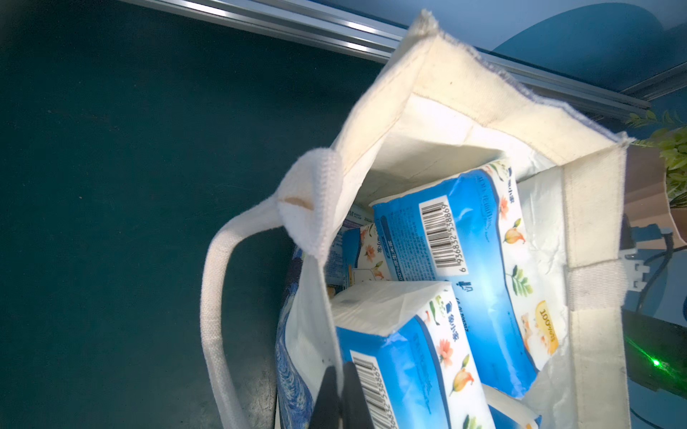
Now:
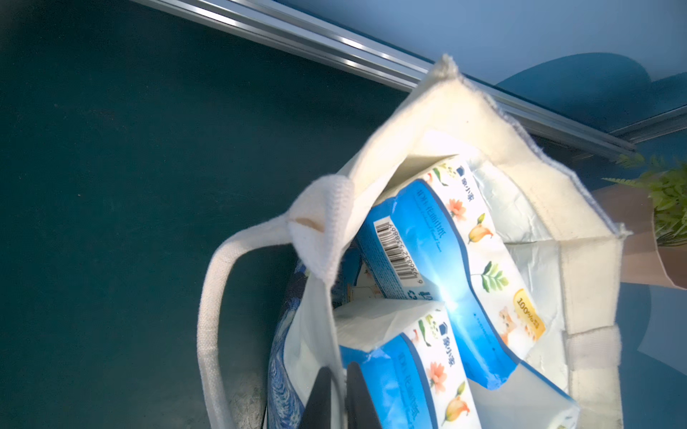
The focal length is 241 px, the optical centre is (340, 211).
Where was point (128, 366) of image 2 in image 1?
[142, 356]
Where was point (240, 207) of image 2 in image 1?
[236, 199]
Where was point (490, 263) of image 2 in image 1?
moved
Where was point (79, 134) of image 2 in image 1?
[73, 138]
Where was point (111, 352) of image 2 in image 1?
[124, 344]
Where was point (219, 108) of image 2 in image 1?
[207, 101]
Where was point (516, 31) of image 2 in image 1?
out of view
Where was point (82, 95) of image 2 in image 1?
[72, 99]
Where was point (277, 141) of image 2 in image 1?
[268, 130]
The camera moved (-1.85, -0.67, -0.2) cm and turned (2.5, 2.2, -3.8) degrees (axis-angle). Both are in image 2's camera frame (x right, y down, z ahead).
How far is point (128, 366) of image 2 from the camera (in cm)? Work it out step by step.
Match in image 1: (142, 356)
Lens distortion: small, but non-square pixels can throw off triangulation
Estimated depth ~ 27.6 cm
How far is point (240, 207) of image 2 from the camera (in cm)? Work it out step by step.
Match in image 1: (236, 199)
Lens distortion: small
Corrected for the turn = (236, 199) rotated by (-2.5, -2.2, 3.8) degrees = (226, 202)
Disparity in x = 226 - 240 = -14 px
Pixels from centre = 226 - 340 = -114 px
Depth = (focal length * move right - pixels from centre * move ahead) / disparity = (241 * (-1.85) - (-114) * (-0.2)) / (-14) = (-445.85 - 22.8) / (-14) = -468.65 / (-14) = 33.5 cm
